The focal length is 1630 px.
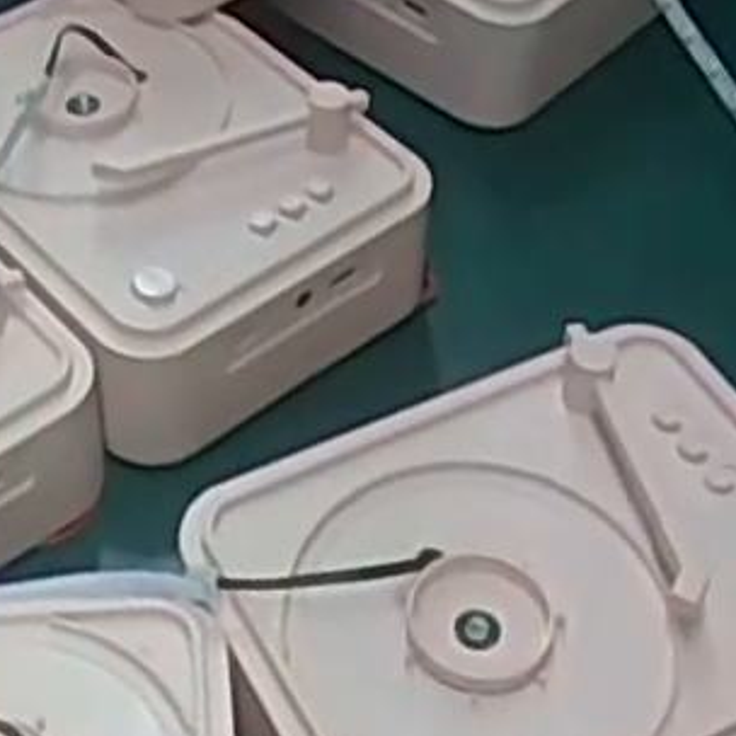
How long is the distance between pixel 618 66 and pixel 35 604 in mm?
244

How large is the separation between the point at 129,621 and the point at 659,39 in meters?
0.242

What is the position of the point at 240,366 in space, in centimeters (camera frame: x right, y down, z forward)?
(-3.0, 0.0, 37.8)

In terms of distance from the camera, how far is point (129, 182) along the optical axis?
14.88 inches

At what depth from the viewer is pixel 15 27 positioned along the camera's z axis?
42.3cm

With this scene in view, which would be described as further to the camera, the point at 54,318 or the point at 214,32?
the point at 214,32

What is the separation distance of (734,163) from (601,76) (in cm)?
4.8

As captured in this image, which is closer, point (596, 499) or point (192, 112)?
point (596, 499)

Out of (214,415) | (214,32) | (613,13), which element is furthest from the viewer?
(613,13)

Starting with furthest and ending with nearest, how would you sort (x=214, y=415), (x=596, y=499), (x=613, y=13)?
(x=613, y=13) → (x=214, y=415) → (x=596, y=499)

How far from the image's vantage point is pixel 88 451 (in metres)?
0.368

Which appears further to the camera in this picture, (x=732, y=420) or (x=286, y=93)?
(x=286, y=93)

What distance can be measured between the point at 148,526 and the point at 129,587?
0.221ft

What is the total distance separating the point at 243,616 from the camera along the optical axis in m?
0.315

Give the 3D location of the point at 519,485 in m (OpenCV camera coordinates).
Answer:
(0.031, 0.024, 0.342)

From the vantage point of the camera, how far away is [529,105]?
47.3 cm

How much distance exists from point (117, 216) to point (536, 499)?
0.118 metres

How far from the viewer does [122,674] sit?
1.002 ft

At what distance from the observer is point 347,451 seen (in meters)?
0.343

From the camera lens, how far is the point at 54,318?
361 millimetres

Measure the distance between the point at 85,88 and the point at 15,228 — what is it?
0.054m

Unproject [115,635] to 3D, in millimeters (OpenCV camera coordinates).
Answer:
(-48, 51, 311)

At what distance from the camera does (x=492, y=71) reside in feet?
1.511
